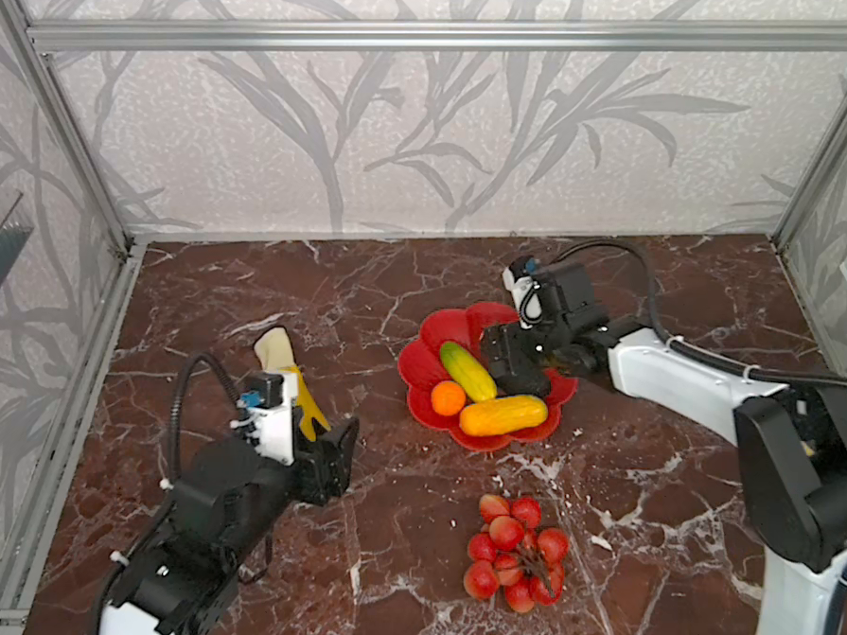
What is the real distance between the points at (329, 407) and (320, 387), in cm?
4.0
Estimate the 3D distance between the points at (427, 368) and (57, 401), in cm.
57.3
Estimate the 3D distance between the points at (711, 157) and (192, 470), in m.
0.970
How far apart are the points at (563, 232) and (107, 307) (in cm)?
80.8
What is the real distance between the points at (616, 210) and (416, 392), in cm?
52.8
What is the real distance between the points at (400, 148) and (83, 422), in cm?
64.1
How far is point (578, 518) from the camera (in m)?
0.917
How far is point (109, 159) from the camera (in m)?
1.131
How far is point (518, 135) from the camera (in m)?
1.124
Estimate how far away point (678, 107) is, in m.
1.084
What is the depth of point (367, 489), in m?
0.943
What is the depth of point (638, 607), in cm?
84.6
